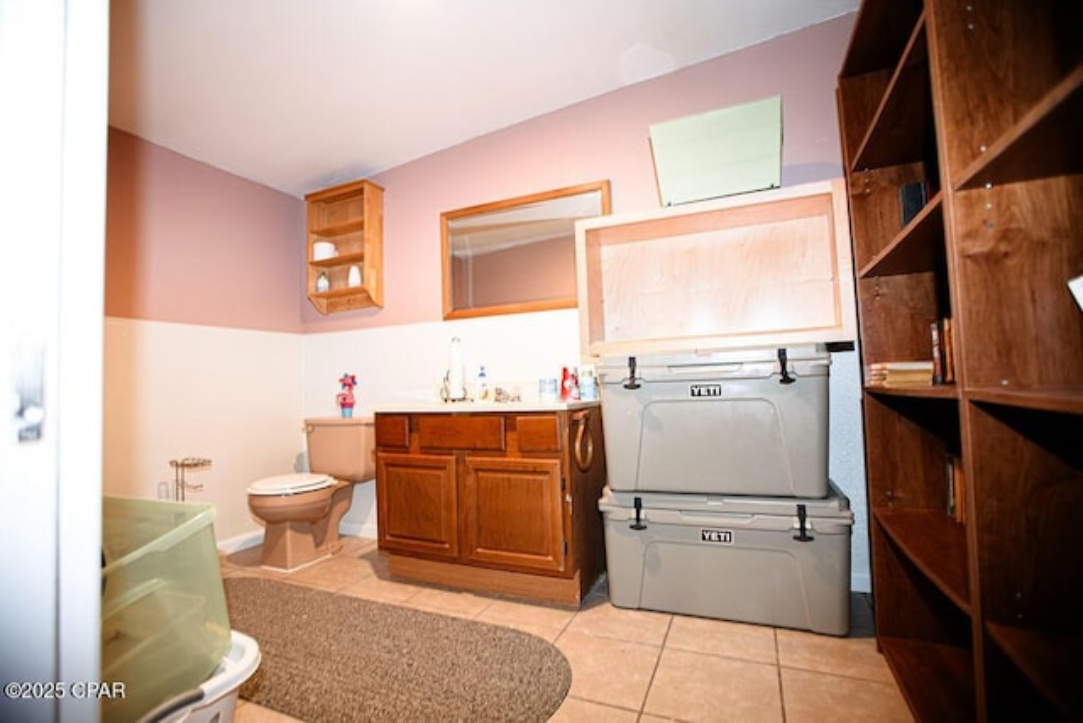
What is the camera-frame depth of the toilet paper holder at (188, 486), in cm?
246.3
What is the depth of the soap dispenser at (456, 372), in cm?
249.2
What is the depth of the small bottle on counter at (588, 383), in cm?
217.4
